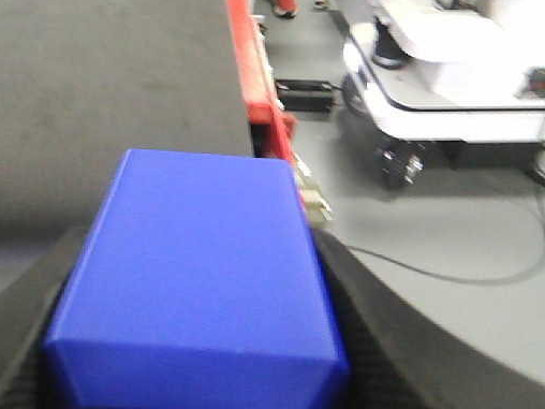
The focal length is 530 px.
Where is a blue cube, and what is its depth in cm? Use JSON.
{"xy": [195, 304], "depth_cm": 8.8}
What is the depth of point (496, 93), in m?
1.444
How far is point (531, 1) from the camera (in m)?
1.293
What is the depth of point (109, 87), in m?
0.604
